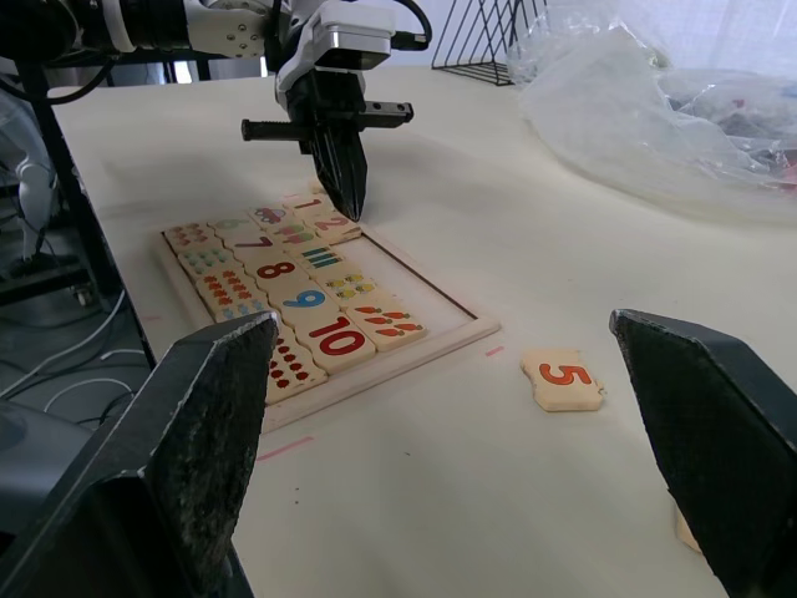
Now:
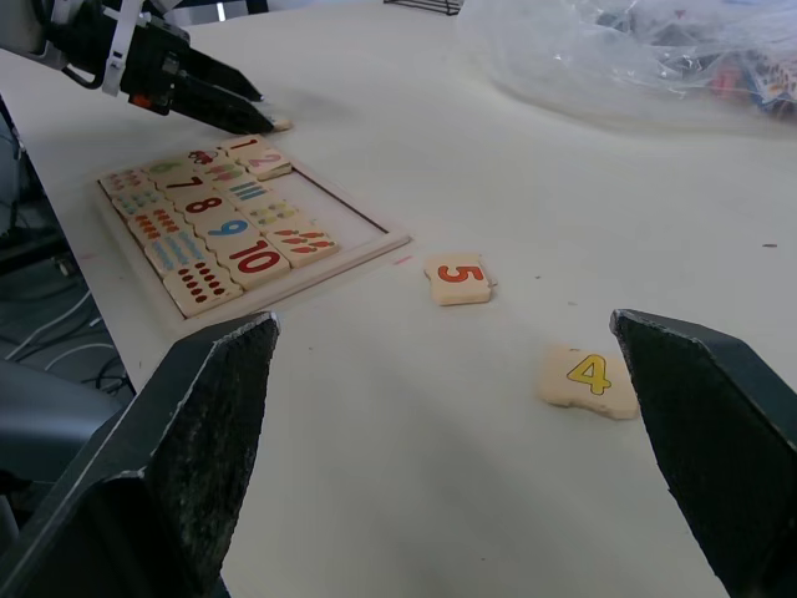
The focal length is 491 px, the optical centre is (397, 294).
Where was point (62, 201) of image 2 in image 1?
[124, 251]
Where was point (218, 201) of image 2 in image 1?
[290, 266]
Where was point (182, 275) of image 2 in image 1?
hidden
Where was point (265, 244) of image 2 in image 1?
[347, 322]
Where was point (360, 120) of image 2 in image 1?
[427, 188]
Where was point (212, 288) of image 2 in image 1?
[294, 371]
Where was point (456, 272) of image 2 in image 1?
[560, 372]
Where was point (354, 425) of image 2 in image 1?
[473, 562]
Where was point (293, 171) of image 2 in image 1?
[362, 236]
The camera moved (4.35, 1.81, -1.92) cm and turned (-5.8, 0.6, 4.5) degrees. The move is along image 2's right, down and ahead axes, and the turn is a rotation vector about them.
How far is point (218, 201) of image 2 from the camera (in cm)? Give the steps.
In image 1: (290, 266)
Lens distortion: small
With the camera's turn undone = (290, 266) rotated by (5.8, -0.6, -4.5) degrees = (280, 224)
Shift in x = 280 - 218 = 62 px
Pixels from centre = 280 - 397 = -117 px
Depth = (focal length · move right - pixels from centre · move ahead) / shift = (491 · 4.35 - (-117) · (-1.92)) / 62 = (2135.85 - 224.64) / 62 = 1911.21 / 62 = 30.8 cm
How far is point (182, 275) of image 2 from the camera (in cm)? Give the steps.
In image 1: hidden, so can't triangulate
Depth by eye ≈ 24.4 cm
